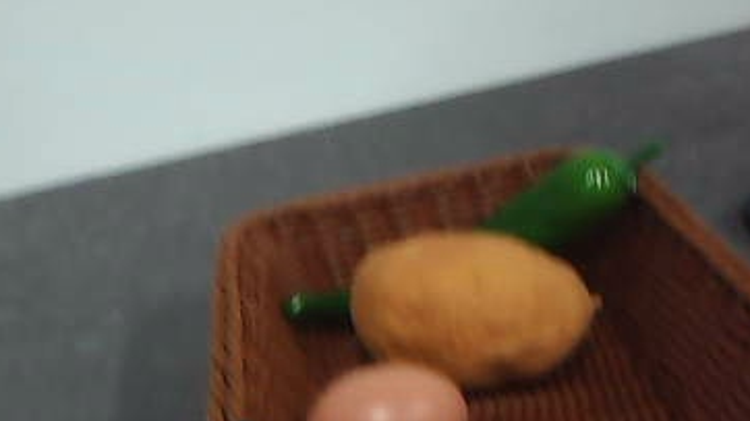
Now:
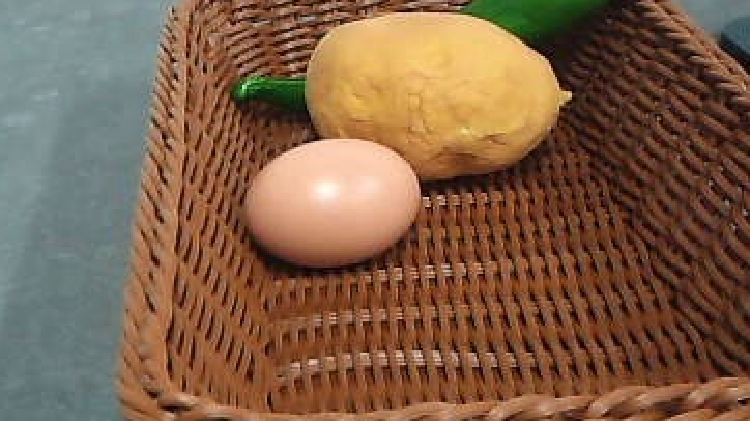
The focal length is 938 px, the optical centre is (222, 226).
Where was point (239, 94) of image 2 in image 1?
[291, 312]
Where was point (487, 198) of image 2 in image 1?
[536, 401]
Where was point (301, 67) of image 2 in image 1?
[345, 285]
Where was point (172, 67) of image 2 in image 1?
[226, 299]
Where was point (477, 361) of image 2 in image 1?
out of view
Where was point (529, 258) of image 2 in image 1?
out of view
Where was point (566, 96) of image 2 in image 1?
[596, 302]
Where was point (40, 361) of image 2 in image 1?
out of view
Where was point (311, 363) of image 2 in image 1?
out of view
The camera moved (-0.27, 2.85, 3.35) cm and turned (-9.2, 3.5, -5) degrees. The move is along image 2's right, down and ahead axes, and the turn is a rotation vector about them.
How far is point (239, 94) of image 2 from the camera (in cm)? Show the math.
Match in image 1: (291, 312)
Lens distortion: small
With the camera's turn undone = (291, 312) rotated by (9.2, -3.5, 5) degrees = (232, 164)
Shift in y = 164 - 94 = 70 px
Pixels from centre = 164 - 226 = -62 px
Depth = (focal length × move down - pixels from centre × move ahead) / shift = (938 × 2.85 - (-62) × 3.35) / 70 = (2673.3 - (-207.7)) / 70 = 2881 / 70 = 41.2 cm
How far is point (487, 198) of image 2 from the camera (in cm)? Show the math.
Match in image 1: (536, 401)
Lens distortion: small
With the camera's turn undone = (536, 401) rotated by (9.2, -3.5, 5) degrees = (459, 270)
Shift in y = 270 - 198 = 72 px
Pixels from centre = 270 - 226 = 44 px
Depth = (focal length × move down - pixels from centre × move ahead) / shift = (938 × 2.85 - 44 × 3.35) / 72 = (2673.3 - 147.4) / 72 = 2525.9 / 72 = 35.1 cm
